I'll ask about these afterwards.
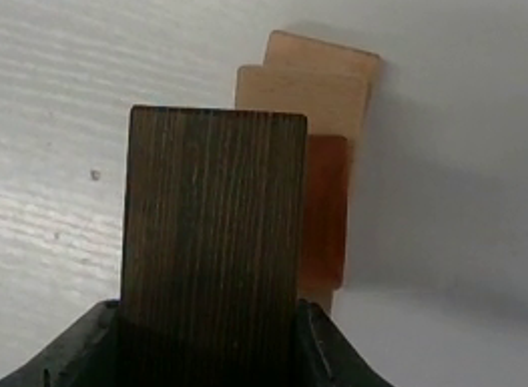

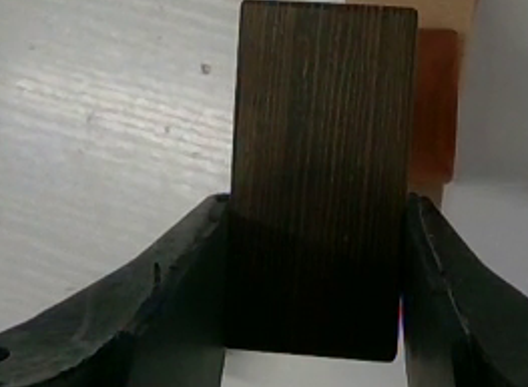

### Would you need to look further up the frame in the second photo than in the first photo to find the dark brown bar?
yes

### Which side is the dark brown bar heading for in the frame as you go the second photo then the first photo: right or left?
left

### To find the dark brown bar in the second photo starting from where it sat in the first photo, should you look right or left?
right

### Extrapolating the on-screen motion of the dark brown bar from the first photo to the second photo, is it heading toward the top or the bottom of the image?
the top

